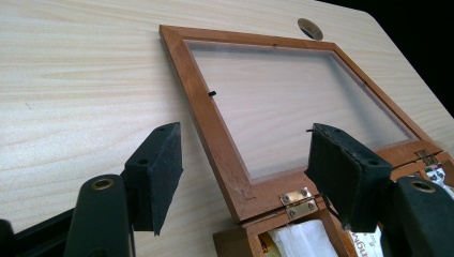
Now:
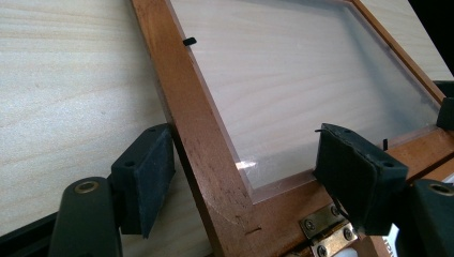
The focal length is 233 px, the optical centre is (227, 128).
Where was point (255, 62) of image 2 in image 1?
[257, 101]
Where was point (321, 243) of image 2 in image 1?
[292, 208]
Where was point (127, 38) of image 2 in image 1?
[172, 91]
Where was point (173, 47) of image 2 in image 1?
[203, 98]
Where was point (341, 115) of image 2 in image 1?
hidden
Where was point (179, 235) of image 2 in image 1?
[207, 214]
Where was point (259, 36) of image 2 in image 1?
[260, 82]
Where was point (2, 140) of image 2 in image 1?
[109, 154]
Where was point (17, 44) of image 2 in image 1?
[114, 100]
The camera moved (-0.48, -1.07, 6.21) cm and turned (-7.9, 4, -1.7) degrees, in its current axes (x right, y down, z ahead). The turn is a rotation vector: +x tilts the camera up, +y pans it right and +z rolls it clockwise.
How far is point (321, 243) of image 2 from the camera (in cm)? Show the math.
In image 1: (292, 208)
Lens distortion: small
Corrected for the turn = (292, 208) rotated by (7.9, -4, 1.7) degrees = (271, 174)
Disparity in y = 174 - 243 = -69 px
Pixels from centre = 174 - 128 = 46 px
Depth = (focal length * move down - pixels from centre * move ahead) / disparity = (233 * (-1.07) - 46 * 6.21) / (-69) = (-249.31 - 285.66) / (-69) = -534.97 / (-69) = 7.8 cm
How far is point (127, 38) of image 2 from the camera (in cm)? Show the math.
In image 1: (172, 91)
Lens distortion: small
Corrected for the turn = (172, 91) rotated by (7.9, -4, 1.7) degrees = (154, 54)
Disparity in x = 154 - 127 = 27 px
Pixels from centre = 154 - 227 = -73 px
Depth = (focal length * move right - pixels from centre * move ahead) / disparity = (233 * (-0.48) - (-73) * 6.21) / 27 = (-111.84 - (-453.33)) / 27 = 341.49 / 27 = 12.6 cm
